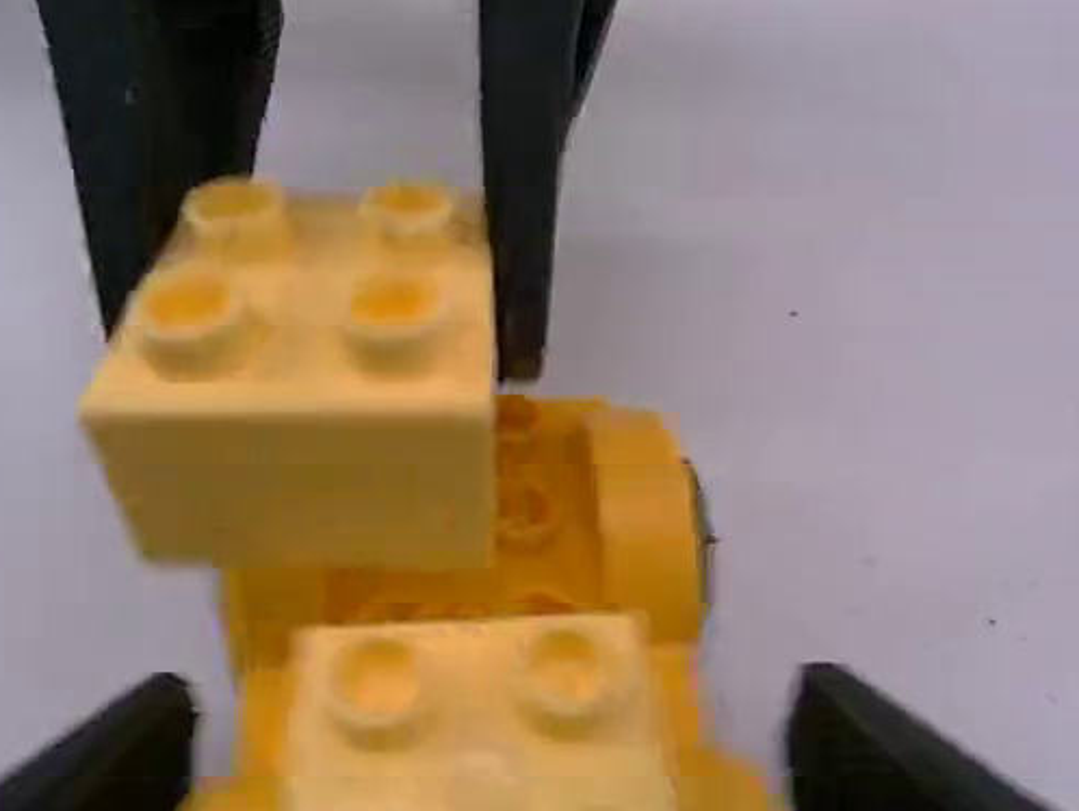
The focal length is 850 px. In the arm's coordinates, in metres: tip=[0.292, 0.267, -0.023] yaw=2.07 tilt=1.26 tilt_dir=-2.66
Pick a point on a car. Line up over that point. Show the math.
Car: at (646, 528)
Spot straight below the gripper: (498, 716)
Gap right in the image ≈ 0.016 m
Gap up in the image ≈ 0.015 m
Image right, in the arm's axes = (cos(yaw), sin(yaw)) = (cos(2.07), sin(2.07)) = (-0.479, 0.878)
Image up, in the arm's axes = (-sin(yaw), cos(yaw)) = (-0.878, -0.479)
Move = gap right · image right + gap up · image up = 0.016 · (-0.479, 0.878) + 0.015 · (-0.878, -0.479) = (-0.021, 0.007) m
New position = tip + move = (0.292, 0.267) + (-0.021, 0.007) = (0.271, 0.274) m
Distance to move = √((-0.021)² + 0.007²) = 0.022 m
Lined up before the move (within 0.02 m)? 0.022 ≥ 0.02, so no
